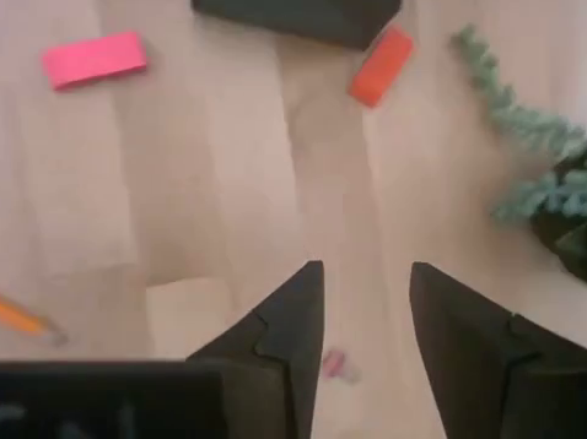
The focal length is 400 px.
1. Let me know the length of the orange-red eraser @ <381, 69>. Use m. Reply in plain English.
Along its longest axis, the orange-red eraser @ <381, 69> measures 0.049 m.
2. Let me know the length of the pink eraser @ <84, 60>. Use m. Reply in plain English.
Along its longest axis, the pink eraser @ <84, 60> measures 0.048 m.
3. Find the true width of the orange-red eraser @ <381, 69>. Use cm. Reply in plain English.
In reality, the orange-red eraser @ <381, 69> is 2.0 cm wide.
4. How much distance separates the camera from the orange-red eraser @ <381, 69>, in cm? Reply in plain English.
From the viewpoint of this photo, the orange-red eraser @ <381, 69> is 23.8 cm away.
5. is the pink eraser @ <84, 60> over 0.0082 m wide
yep
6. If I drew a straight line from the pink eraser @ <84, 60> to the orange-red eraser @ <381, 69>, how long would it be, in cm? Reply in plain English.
From the pink eraser @ <84, 60> to the orange-red eraser @ <381, 69> it is 16.0 cm.
